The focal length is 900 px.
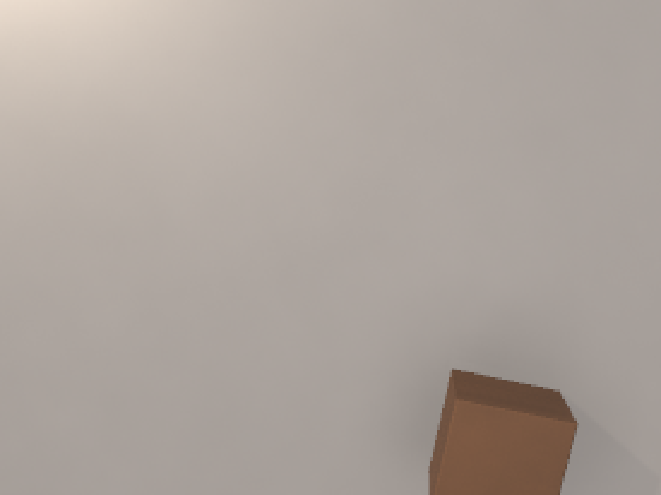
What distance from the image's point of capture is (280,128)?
0.35 m

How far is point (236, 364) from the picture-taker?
35.8cm

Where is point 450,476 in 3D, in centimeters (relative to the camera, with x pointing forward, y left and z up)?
(31.0, -4.2, -8.1)

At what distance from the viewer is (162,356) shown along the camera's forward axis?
1.182ft

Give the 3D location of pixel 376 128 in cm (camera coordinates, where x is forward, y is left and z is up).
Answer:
(34.2, -1.8, 4.4)

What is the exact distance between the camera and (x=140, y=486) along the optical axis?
0.37m

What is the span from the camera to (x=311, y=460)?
1.180 feet

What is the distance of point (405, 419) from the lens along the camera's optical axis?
354 millimetres

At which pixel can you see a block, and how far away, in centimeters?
(501, 452), 30.7 centimeters

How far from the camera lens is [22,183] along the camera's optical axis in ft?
1.17

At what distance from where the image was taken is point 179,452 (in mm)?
365
